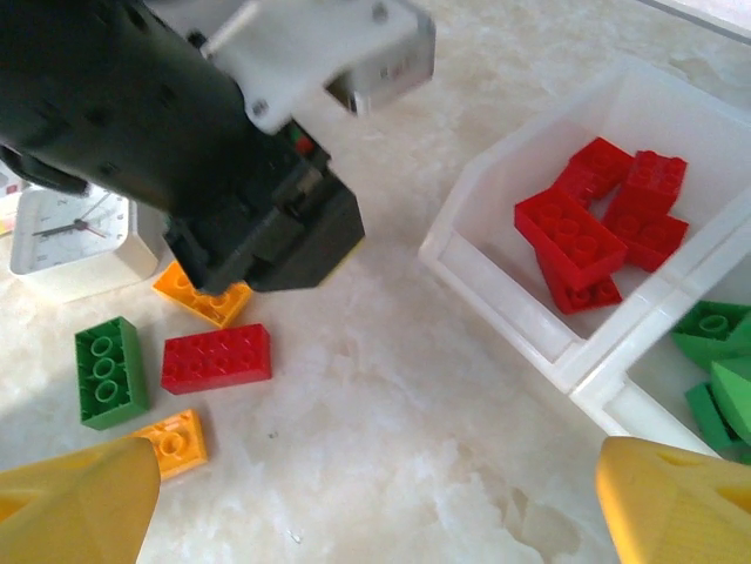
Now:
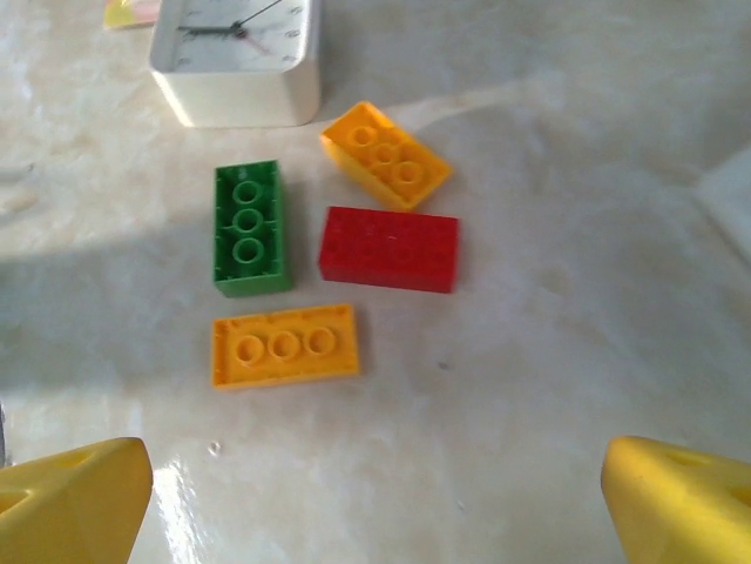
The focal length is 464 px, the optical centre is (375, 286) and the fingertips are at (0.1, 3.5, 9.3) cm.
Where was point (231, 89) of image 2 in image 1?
[79, 272]
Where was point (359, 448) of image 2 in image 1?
[216, 518]
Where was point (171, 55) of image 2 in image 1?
[31, 256]
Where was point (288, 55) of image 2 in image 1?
[119, 234]
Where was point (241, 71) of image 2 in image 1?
[83, 257]
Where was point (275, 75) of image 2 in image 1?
[109, 254]
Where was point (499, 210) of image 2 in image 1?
[298, 305]
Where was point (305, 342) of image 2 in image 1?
[161, 448]
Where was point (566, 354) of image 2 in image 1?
[360, 400]
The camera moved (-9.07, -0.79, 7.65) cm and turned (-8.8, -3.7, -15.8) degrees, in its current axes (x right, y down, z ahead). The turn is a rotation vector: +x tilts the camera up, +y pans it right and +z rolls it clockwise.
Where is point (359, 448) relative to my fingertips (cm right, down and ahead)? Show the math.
Match in image 1: (216, 518)
Lens distortion: small
With the camera's turn undone = (216, 518) rotated by (8.8, 3.7, 15.8) degrees = (213, 388)
Disparity in x = 213 - 359 = -146 px
Pixels from centre = 213 - 375 = -162 px
Depth = (focal length * move right - pixels from centre * move ahead) / disparity = (464 * (-9.07) - (-162) * 7.65) / (-146) = (-4208.48 - (-1239.3)) / (-146) = -2969.18 / (-146) = 20.3 cm
Right of the camera = (x - centre x) * depth / focal length = (359 - 375) * 20.3 / 464 = -0.7 cm
Down from the camera = (y - centre y) * depth / focal length = (448 - 286) * 20.3 / 464 = 7.1 cm
Offset = (right, down, depth) - fingertips = (-0.7, 7.1, 20.3) - (0.1, 3.5, 9.3) = (-0.8, 3.6, 11.0) cm
Between the fingers? no
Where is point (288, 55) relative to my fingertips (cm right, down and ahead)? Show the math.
Match in image 1: (119, 234)
Lens distortion: small
With the camera's turn undone = (119, 234) rotated by (8.8, 3.7, 15.8) degrees = (181, 98)
Disparity in x = 181 - 288 = -107 px
Pixels from centre = 181 - 375 = -194 px
Depth = (focal length * move right - pixels from centre * move ahead) / disparity = (464 * (-9.07) - (-194) * 7.65) / (-107) = (-4208.48 - (-1484.1)) / (-107) = -2724.38 / (-107) = 25.5 cm
Right of the camera ~ -4.9 cm
Down from the camera ~ -12.8 cm
Offset = (right, down, depth) - fingertips = (-4.9, -12.8, 25.5) - (0.1, 3.5, 9.3) = (-5.0, -16.3, 16.2) cm
Between the fingers? no
